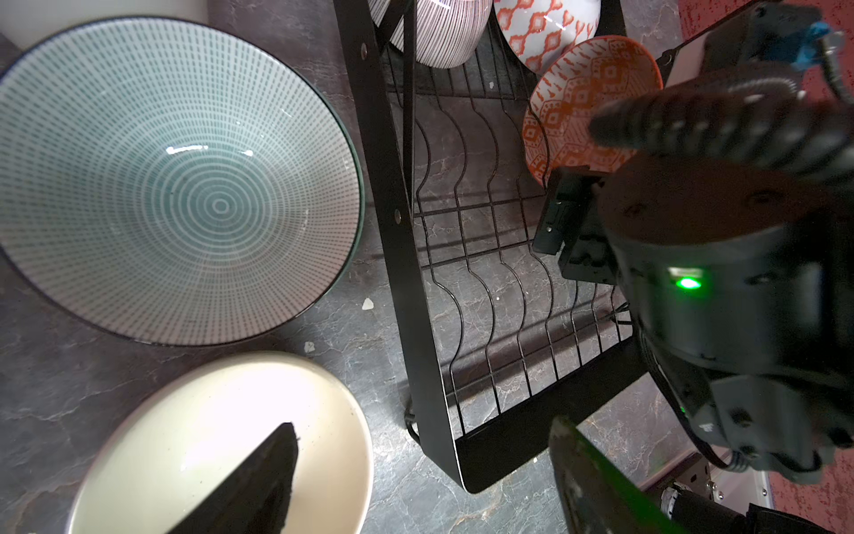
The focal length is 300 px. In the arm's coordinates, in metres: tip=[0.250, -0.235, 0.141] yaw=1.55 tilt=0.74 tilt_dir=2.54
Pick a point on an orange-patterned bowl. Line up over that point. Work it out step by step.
Orange-patterned bowl: at (606, 69)
Spot straight below the gripper: (334, 367)
Error right in the picture ~ 0.199 m
Error up in the picture ~ 0.226 m
Picture right, in the arm's axes = (cos(yaw), sin(yaw)) = (cos(1.55), sin(1.55)) = (0.021, 1.000)
Picture up, in the arm's axes = (-sin(yaw), cos(yaw)) = (-1.000, 0.021)
Move = error right * picture right + error up * picture up = 0.199 * (0.021, 1.000) + 0.226 * (-1.000, 0.021) = (-0.222, 0.204) m
Goal = tip + move = (0.250, -0.235) + (-0.222, 0.204) = (0.028, -0.031) m
Length of the move = sqrt((-0.222)**2 + 0.204**2) = 0.301 m
Lined up to begin with (within 0.02 m)? 0.301 >= 0.02, so no
